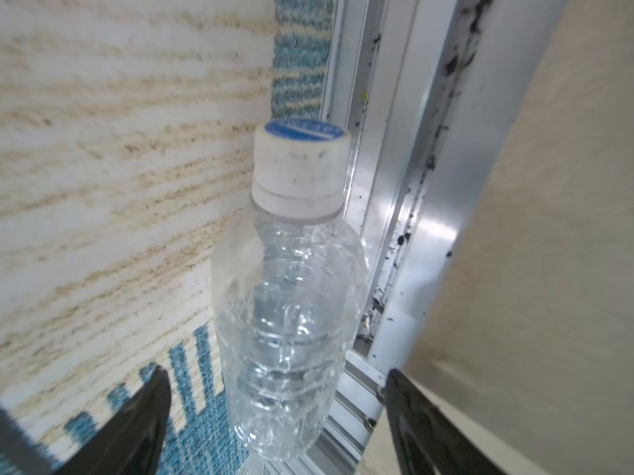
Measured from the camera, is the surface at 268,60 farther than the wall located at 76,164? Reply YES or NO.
YES
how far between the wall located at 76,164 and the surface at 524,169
109 mm
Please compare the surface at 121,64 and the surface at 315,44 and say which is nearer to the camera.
The surface at 121,64
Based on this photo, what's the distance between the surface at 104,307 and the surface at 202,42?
82 mm
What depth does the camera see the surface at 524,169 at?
68 mm
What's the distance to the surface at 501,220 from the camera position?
74 mm
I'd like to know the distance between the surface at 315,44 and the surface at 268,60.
20 mm
